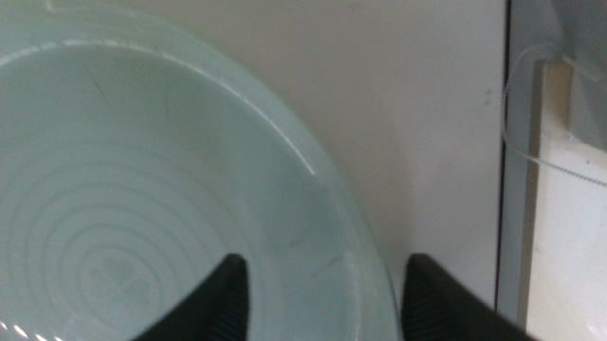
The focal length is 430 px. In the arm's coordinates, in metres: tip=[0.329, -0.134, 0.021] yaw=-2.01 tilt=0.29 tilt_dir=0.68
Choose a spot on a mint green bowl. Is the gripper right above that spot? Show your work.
Mint green bowl: pixel (142, 208)
Going straight down, the gripper lands at: (347, 240)
Error right in the image ≈ -0.074 m
Error up in the image ≈ 0.007 m
Image right, in the arm's axes = (cos(yaw), sin(yaw)) = (cos(-2.01), sin(-2.01)) = (-0.425, -0.905)
Image up, in the arm's axes = (-sin(yaw), cos(yaw)) = (0.905, -0.425)
Move = error right × image right + error up × image up = -0.074 × (-0.425, -0.905) + 0.007 × (0.905, -0.425) = (0.038, 0.064) m
Target = tip + move = (0.329, -0.134) + (0.038, 0.064) = (0.367, -0.070) m
Distance to move = √(0.038² + 0.064²) = 0.074 m
Lined up (within 0.02 m)? 0.074 ≥ 0.02, so no
